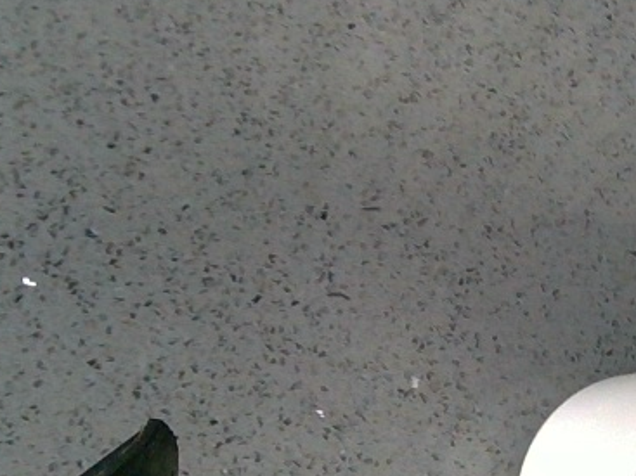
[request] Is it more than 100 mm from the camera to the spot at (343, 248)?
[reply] yes
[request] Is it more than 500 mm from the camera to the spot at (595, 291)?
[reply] no
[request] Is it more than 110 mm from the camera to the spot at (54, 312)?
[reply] yes
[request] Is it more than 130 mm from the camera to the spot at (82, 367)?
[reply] yes
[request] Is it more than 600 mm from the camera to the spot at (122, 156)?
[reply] no
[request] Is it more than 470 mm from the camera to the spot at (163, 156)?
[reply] no
